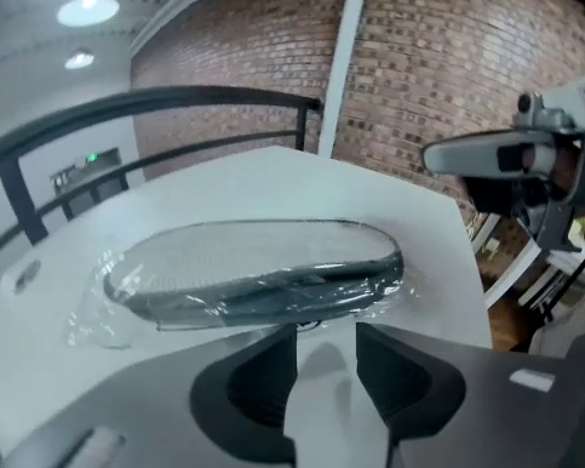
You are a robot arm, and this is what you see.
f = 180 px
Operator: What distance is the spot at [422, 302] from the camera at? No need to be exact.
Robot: Somewhere near 15 cm.
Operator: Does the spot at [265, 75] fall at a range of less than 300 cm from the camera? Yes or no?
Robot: yes
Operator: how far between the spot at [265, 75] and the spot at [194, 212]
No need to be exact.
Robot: Around 166 cm.
